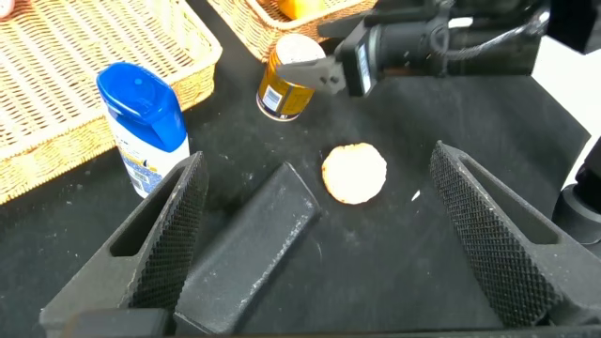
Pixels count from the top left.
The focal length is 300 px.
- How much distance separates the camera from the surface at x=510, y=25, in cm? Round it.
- Around 20 cm.
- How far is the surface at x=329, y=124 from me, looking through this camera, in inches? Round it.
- It's roughly 17 in from the lens.
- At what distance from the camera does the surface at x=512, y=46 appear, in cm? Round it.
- The camera is 21 cm from the surface at x=512, y=46.
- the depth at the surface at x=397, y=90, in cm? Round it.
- Looks like 50 cm.
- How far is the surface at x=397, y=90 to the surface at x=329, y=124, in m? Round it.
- That's roughly 0.16 m.
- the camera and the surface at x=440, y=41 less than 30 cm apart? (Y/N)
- Y
